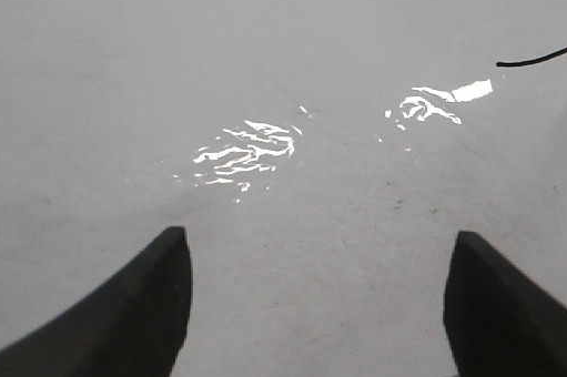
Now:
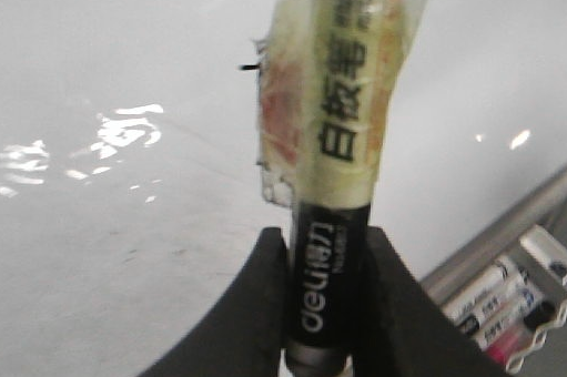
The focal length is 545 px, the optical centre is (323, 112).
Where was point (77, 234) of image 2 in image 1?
[364, 179]
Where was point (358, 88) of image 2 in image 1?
moved
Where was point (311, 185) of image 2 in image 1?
moved
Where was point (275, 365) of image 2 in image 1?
on the gripper
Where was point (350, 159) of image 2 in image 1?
moved
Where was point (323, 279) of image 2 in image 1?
moved
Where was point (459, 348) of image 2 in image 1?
on the gripper
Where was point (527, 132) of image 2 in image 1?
out of view
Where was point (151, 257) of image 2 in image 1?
[413, 210]
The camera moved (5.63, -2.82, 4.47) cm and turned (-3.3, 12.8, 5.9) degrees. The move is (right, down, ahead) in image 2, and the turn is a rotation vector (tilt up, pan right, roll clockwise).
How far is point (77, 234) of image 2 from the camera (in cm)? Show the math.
Match in image 1: (364, 179)
Lens distortion: small
With the camera's turn undone = (364, 179) rotated by (3.3, -12.8, -5.9) degrees = (247, 149)
Shift in x = 247 − 77 = 170 px
Pixels from centre = 247 − 323 = -76 px
Depth = (focal length × move right − pixels from centre × move ahead) / shift = (545 × 5.63 − (-76) × 4.47) / 170 = (3068.35 − (-339.72)) / 170 = 3408.07 / 170 = 20.0 cm
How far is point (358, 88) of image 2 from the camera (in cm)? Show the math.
Match in image 1: it moved, so can't triangulate
Depth ≈ 8.8 cm
